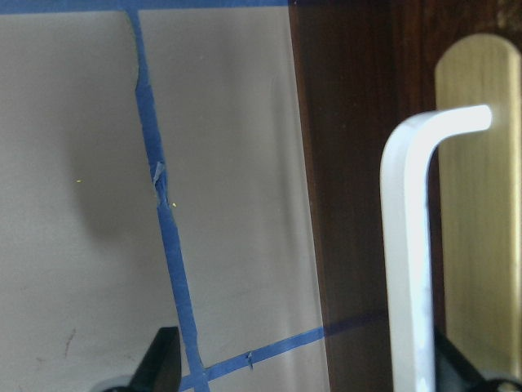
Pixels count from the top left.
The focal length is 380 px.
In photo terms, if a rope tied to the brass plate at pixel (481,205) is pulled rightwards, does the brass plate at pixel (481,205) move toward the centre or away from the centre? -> Away from the centre
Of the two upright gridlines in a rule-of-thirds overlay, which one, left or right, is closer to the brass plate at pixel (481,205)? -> Right
